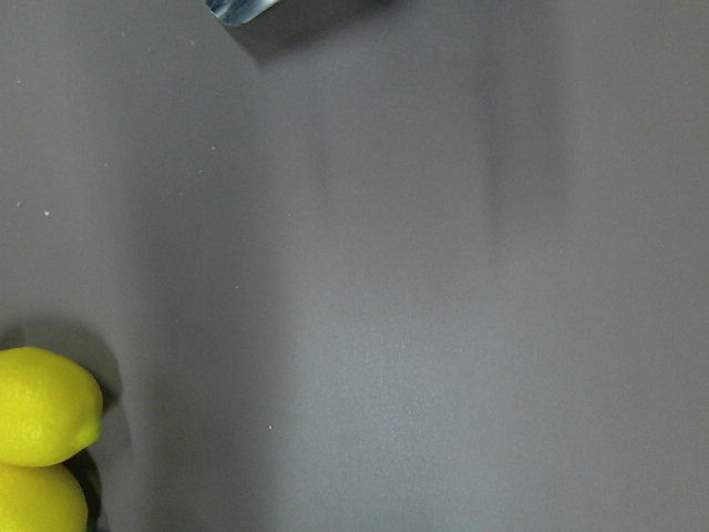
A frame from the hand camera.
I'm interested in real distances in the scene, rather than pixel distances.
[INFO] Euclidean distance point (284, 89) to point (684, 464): 33.8 cm.
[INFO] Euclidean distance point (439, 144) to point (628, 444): 22.0 cm.
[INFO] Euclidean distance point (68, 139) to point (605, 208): 33.4 cm.
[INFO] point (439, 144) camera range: 30.5 cm.
